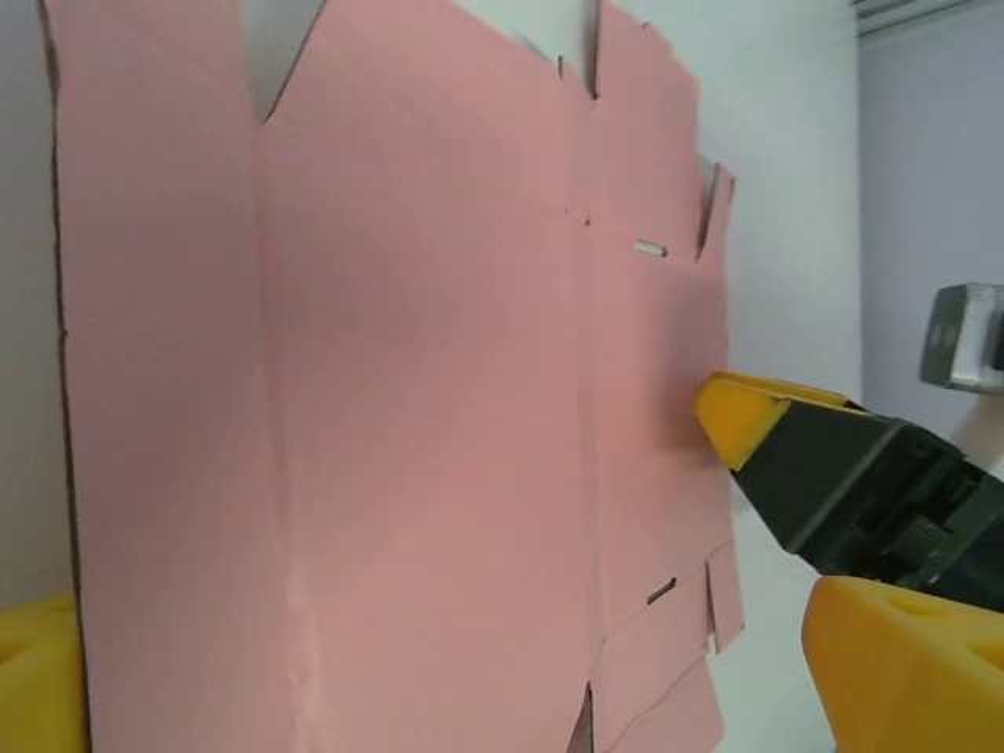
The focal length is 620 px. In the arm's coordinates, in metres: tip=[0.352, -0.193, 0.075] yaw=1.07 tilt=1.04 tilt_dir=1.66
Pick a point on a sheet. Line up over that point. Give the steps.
Sheet: pixel (392, 391)
Where the gripper would land: (285, 551)
Gap right in the image ≈ 0.031 m
Gap up in the image ≈ 0.033 m
Image right, in the arm's axes = (cos(yaw), sin(yaw)) = (cos(1.07), sin(1.07)) = (0.480, 0.877)
Image up, in the arm's axes = (-sin(yaw), cos(yaw)) = (-0.877, 0.480)
Move = gap right × image right + gap up × image up = 0.031 × (0.480, 0.877) + 0.033 × (-0.877, 0.480) = (-0.014, 0.043) m
Target = tip + move = (0.352, -0.193) + (-0.014, 0.043) = (0.338, -0.150) m
Length of the move = √((-0.014)² + 0.043²) = 0.045 m
Lined up before moving (within 0.02 m)? 0.045 ≥ 0.02, so no
